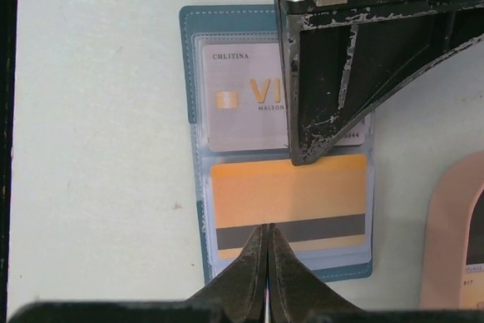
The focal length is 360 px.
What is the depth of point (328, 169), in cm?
19.9
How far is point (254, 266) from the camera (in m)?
0.10
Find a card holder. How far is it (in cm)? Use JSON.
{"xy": [256, 190], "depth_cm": 19.6}
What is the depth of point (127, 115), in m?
0.19
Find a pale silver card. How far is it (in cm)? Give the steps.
Location: (244, 118)
Endpoints: (240, 43), (245, 149)
Span in the image = √((245 − 240)² + (149 − 43)²) = 106 px
Real span ≈ 5.5 cm
Depth = focal length × real span / span in the image = 360 × 5.5 / 106 = 18.7 cm
